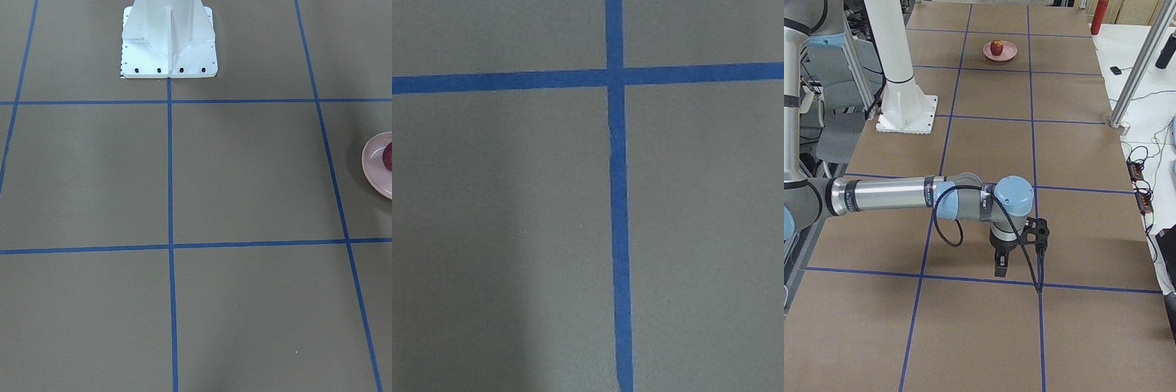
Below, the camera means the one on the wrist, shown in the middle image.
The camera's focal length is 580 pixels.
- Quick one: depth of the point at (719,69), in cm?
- 34.6 centimetres
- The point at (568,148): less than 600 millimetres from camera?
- yep
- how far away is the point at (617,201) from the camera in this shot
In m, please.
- 0.352 metres
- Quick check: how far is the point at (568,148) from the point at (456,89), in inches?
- 3.0 inches
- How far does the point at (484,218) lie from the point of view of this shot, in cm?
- 35.4 centimetres
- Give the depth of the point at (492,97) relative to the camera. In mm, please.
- 350 millimetres
